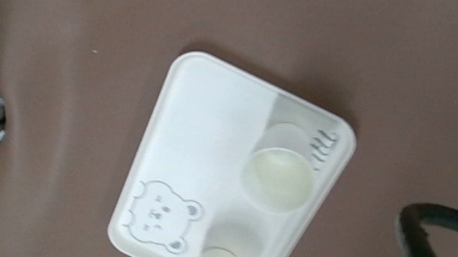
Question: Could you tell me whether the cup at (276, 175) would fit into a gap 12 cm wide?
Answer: Yes

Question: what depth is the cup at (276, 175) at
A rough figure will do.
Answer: Seen from the camera, the cup at (276, 175) lies at a depth of 48 cm.

